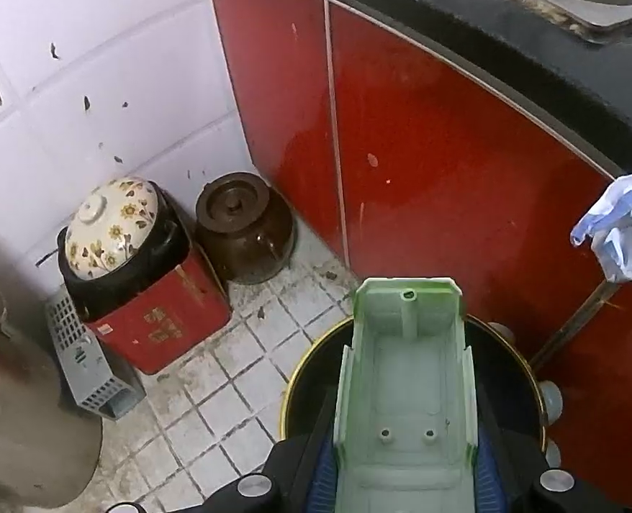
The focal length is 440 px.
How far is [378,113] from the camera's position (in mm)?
463

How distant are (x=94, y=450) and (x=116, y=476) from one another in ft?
0.250

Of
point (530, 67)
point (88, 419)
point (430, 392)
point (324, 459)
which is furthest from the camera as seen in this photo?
point (88, 419)

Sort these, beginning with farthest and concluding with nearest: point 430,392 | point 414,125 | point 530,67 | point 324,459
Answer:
1. point 414,125
2. point 530,67
3. point 430,392
4. point 324,459

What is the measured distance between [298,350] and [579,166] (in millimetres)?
767

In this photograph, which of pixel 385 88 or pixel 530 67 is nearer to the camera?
pixel 530 67

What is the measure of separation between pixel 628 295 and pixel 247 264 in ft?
2.559

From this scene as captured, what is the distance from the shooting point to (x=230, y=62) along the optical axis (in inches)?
31.92

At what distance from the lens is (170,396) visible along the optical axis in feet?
3.014

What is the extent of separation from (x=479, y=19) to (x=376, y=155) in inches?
11.32

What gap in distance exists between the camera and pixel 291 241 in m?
1.000

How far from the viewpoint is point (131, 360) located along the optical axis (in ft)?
2.836

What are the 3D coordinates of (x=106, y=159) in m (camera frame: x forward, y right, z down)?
(0.828, -0.440, -0.203)

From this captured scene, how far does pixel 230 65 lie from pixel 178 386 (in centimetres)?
68.3

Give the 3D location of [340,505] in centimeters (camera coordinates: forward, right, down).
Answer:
(9.0, 0.4, 5.7)

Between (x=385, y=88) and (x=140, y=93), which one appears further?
(x=140, y=93)

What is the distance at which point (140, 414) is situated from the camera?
90.2cm

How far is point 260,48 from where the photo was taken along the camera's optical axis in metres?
0.643

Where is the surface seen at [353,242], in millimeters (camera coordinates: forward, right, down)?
(779, 65, -24)

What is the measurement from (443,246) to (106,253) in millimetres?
571

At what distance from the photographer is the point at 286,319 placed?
98.9cm

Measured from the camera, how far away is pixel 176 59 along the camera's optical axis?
0.775m

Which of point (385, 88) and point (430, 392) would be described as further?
point (385, 88)
